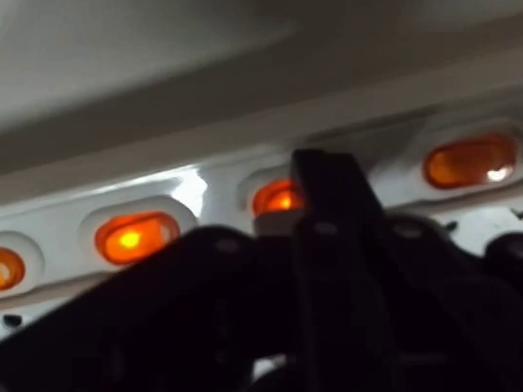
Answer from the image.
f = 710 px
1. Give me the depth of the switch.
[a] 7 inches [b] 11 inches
a
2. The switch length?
1 inch
